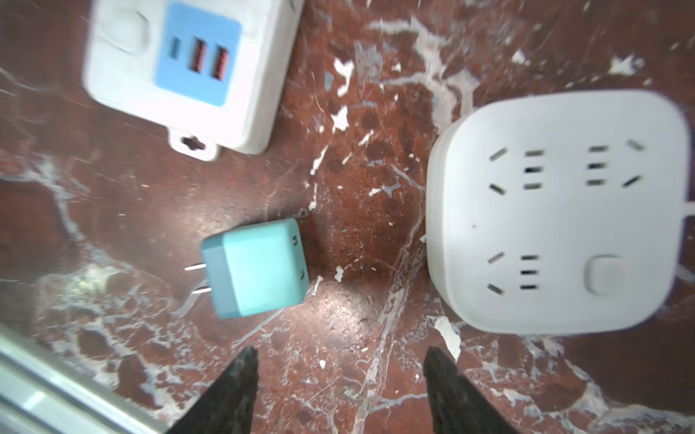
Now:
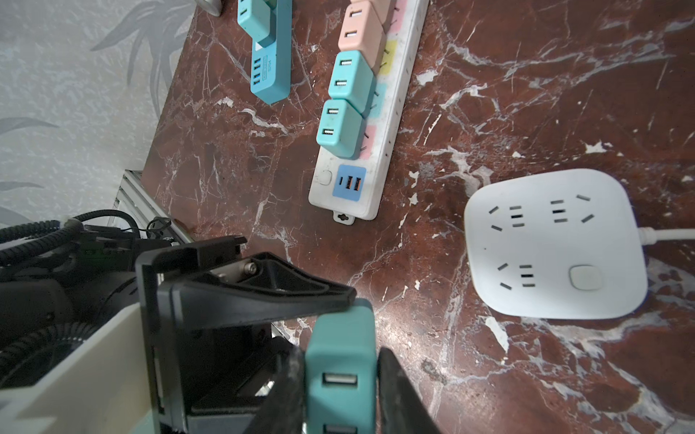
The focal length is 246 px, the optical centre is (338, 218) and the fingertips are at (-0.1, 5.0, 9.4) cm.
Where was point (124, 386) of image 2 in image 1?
out of view
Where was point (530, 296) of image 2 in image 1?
[528, 303]
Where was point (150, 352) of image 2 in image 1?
out of view
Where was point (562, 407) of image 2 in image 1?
[508, 414]
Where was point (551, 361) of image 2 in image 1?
[506, 366]
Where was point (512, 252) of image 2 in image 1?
[515, 233]
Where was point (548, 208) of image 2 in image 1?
[583, 159]
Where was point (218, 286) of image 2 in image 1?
out of view
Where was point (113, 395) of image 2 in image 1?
out of view
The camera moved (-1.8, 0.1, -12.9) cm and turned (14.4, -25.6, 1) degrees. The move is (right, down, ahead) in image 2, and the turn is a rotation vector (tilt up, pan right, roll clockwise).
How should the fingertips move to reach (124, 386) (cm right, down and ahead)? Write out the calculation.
In image 1: out of view, so can't triangulate
Depth by eye ≈ 10.7 cm
Right of the camera ≈ -9.4 cm
Down from the camera ≈ 6.9 cm
From the fingertips = (right, down, depth) - fingertips = (-9.4, 6.9, 10.7) - (-0.1, 5.0, 9.4) = (-9.3, 1.9, 1.3) cm
Between the fingers? no
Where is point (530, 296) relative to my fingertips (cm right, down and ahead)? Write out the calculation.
In image 1: (528, 303)
Lens distortion: small
With the camera's turn undone = (528, 303) rotated by (-14.4, 25.6, -1) degrees = (935, 495)
Shift in x = 935 - 530 = 405 px
Pixels from centre = 935 - 338 = 597 px
Depth = (focal length · move right - pixels from centre · move ahead) / shift = (246 · (-1.8) - 597 · (-12.9)) / 405 = (-442.8 - (-7701.3)) / 405 = 7258.5 / 405 = 17.9 cm
Right of the camera ≈ 14.1 cm
Down from the camera ≈ 5.3 cm
From the fingertips = (right, down, depth) - fingertips = (14.1, 5.3, 17.9) - (-0.1, 5.0, 9.4) = (14.2, 0.3, 8.5) cm
Between the fingers? no
